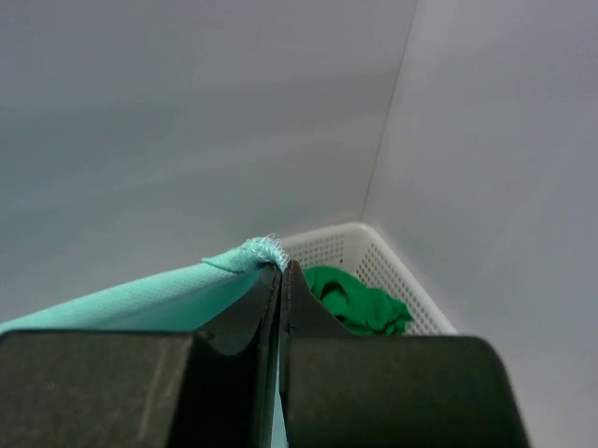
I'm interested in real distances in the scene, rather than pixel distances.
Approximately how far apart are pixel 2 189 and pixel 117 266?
17.2 cm

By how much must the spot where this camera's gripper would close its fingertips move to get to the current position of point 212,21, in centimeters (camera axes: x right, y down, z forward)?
(-7.9, -22.1, 20.7)

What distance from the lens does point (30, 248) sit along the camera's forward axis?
1.401 feet

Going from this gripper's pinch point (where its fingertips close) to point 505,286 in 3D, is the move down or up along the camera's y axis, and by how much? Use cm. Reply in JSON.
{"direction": "down", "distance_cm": 5.2}

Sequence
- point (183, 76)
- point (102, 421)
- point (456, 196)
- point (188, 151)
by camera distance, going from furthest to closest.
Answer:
point (456, 196) → point (188, 151) → point (183, 76) → point (102, 421)

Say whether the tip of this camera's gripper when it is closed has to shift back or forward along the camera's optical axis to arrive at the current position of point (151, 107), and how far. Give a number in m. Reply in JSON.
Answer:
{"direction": "forward", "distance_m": 0.235}

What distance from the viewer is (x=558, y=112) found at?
1.099ft

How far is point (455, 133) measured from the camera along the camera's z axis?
44.6 centimetres

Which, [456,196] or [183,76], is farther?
[456,196]

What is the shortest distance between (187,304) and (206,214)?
1.220ft

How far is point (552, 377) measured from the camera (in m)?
0.415

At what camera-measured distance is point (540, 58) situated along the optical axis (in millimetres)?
336

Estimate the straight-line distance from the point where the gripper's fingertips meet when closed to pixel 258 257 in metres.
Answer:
0.016

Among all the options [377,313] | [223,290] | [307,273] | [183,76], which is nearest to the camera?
[223,290]

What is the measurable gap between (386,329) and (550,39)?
0.424 meters

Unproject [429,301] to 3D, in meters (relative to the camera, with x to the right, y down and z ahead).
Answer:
(0.200, 0.111, 0.561)

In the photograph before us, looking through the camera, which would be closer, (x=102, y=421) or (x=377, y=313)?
(x=102, y=421)

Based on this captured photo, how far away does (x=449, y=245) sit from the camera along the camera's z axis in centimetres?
50.9

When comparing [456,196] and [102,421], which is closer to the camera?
[102,421]

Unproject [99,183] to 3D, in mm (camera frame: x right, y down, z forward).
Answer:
(-227, -53, 413)

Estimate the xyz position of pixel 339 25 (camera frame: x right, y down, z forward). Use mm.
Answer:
(47, -236, 419)

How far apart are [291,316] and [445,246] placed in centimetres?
47.7

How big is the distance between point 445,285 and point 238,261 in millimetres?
467

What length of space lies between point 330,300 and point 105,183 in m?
0.347

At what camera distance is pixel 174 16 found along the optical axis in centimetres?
33.8

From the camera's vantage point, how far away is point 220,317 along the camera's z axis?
8.9 centimetres

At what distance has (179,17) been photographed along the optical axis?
34.1cm
